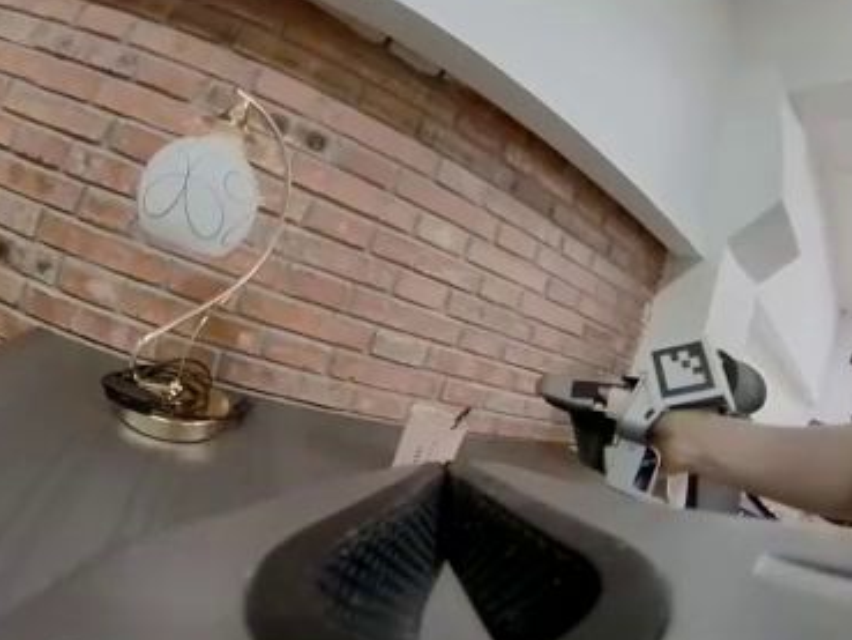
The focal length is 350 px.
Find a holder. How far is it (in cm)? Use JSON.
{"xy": [432, 435], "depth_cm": 46.7}
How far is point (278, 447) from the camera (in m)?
0.43
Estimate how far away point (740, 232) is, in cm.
83.7
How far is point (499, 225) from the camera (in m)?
0.73
